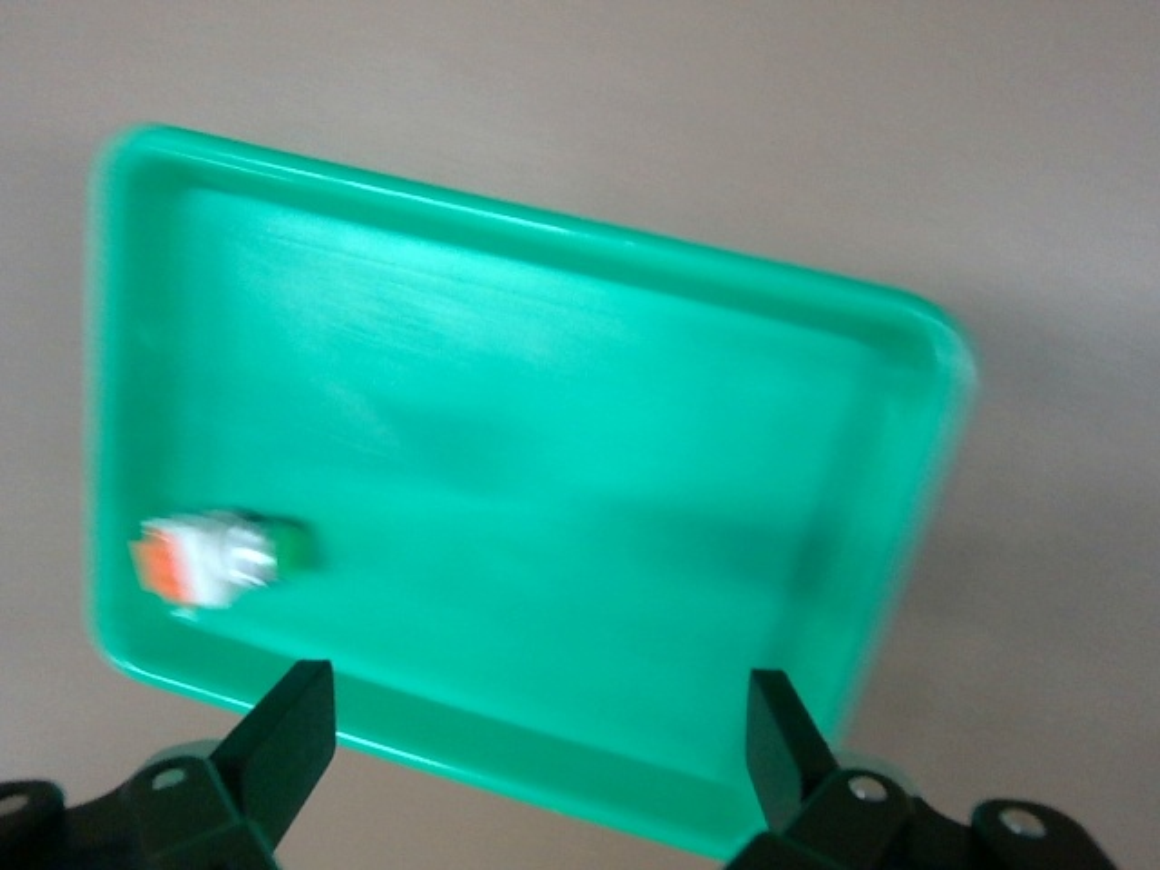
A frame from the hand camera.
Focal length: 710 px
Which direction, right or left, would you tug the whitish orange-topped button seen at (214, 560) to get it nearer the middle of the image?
right

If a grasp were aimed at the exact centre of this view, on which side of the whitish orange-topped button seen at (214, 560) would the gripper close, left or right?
right

